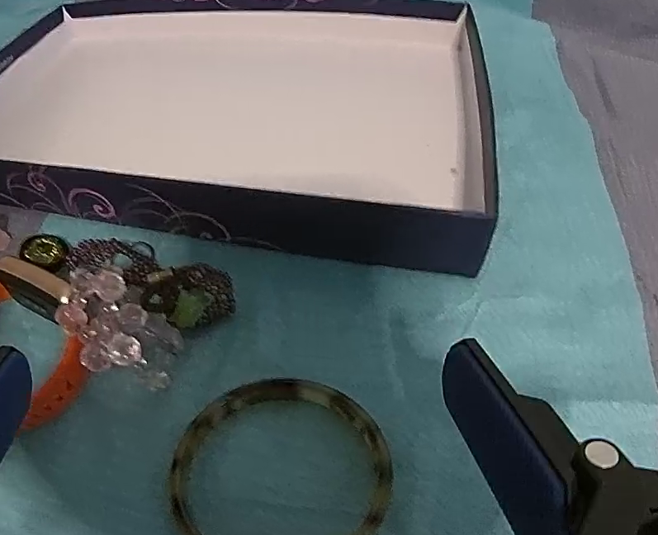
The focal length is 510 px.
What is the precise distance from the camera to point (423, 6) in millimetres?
279

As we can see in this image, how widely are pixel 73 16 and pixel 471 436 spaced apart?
38.2 cm

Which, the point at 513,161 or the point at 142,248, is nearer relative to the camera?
the point at 142,248

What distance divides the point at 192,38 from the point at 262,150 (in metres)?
0.138

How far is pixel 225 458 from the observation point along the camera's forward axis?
14.1cm

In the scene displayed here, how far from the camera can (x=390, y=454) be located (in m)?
0.142

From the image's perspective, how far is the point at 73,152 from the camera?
23.3 cm

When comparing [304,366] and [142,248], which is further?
[142,248]

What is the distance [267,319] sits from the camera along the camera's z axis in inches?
6.81

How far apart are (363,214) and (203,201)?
5.8 centimetres

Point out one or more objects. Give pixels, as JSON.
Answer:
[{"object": "empty tray", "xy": [471, 167]}, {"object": "clear beads", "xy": [116, 336]}, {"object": "tortoiseshell bangle", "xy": [281, 480]}]

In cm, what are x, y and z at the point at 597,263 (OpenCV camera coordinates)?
(11.0, 0.1, 18.5)

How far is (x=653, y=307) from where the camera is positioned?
0.558ft

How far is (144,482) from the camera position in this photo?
0.441 feet

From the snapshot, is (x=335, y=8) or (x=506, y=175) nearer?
(x=506, y=175)

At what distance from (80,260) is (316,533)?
134 millimetres

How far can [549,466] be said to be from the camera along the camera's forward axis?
0.075 m

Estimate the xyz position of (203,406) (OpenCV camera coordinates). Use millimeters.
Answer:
(-38, 44, 152)
